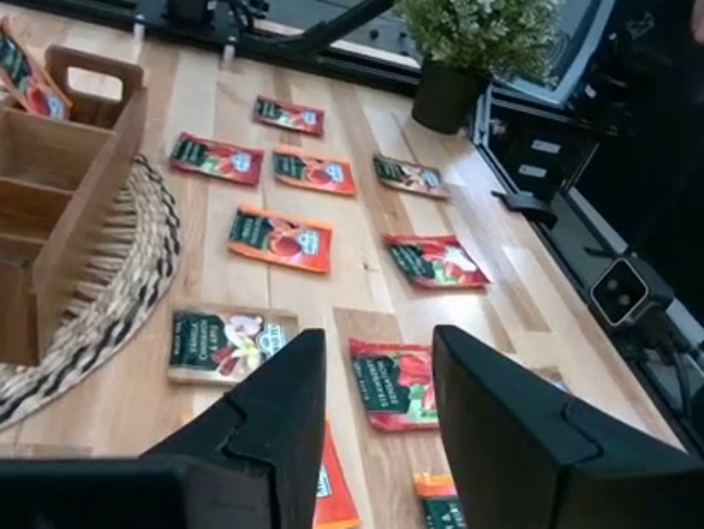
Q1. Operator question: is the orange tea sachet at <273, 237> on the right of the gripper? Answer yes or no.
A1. No

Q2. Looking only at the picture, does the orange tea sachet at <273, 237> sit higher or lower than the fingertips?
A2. The orange tea sachet at <273, 237> is higher in the picture.

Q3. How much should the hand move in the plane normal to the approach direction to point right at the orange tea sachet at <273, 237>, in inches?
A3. It's 2.2 in left and 2.8 in down in the gripper's frame.

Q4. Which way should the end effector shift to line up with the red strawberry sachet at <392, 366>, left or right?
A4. Right.

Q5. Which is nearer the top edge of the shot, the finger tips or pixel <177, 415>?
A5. The finger tips are nearer the top of the shot than pixel <177, 415>.

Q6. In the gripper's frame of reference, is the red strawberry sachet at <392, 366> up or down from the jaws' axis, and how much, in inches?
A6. Move 4.9 in down.

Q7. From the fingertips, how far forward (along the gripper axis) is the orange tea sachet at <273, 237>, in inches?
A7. About 11.7 in, forward only.

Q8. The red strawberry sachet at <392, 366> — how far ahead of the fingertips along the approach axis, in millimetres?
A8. Approximately 205 mm.

